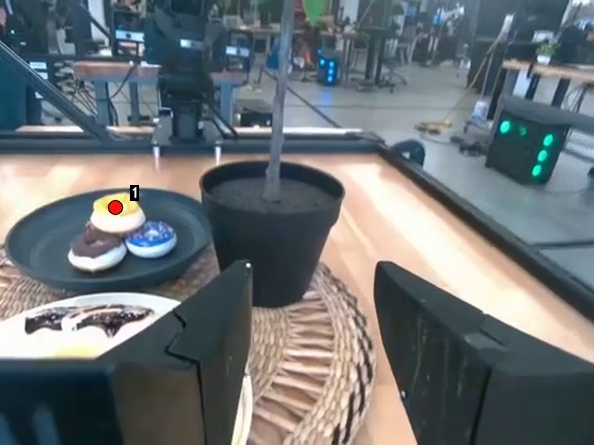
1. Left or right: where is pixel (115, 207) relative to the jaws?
Left
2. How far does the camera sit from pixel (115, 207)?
39.2 cm
